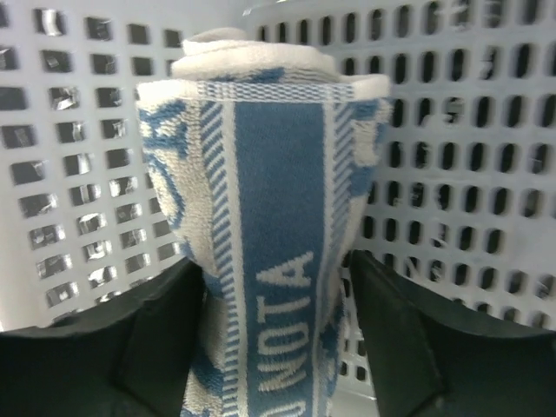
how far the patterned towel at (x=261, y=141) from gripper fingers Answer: The gap is 0.07 meters.
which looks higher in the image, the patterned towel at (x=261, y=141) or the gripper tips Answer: The patterned towel at (x=261, y=141) is higher in the image.
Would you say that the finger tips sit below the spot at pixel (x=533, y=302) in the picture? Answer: No.
